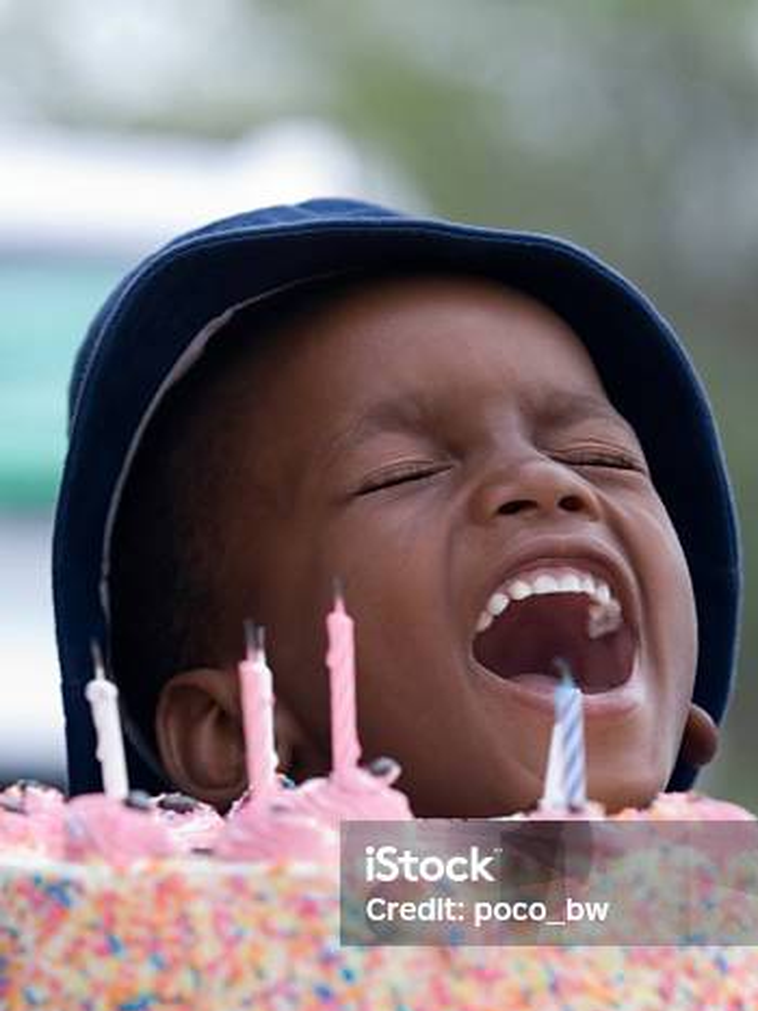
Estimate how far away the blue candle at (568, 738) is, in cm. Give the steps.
Edge pixels: (566, 666), (574, 812)
True size ~ 4.4 cm
Apparent size = sqrt((574 - 566)**2 + (812 - 666)**2) = 146 px
Focal length ~ 8610 px
Distance = focal length * true size / apparent size = 8610 * 4.4 / 146 = 259.5 cm
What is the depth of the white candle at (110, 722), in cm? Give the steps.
Edge pixels: (95, 644), (116, 800)
True size ~ 4.8 cm
Apparent size = sqrt((116 - 95)**2 + (800 - 644)**2) = 157 px
Distance = focal length * true size / apparent size = 8610 * 4.8 / 157 = 263.2 cm
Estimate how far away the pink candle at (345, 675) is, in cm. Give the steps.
Edge pixels: (338, 594), (347, 776)
True size ~ 5.5 cm
Apparent size = sqrt((347 - 338)**2 + (776 - 594)**2) = 182 px
Distance = focal length * true size / apparent size = 8610 * 5.5 / 182 = 260.2 cm
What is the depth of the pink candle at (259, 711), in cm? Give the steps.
Edge pixels: (252, 624), (264, 796)
True size ~ 5.2 cm
Apparent size = sqrt((264 - 252)**2 + (796 - 624)**2) = 172 px
Distance = focal length * true size / apparent size = 8610 * 5.2 / 172 = 260.3 cm
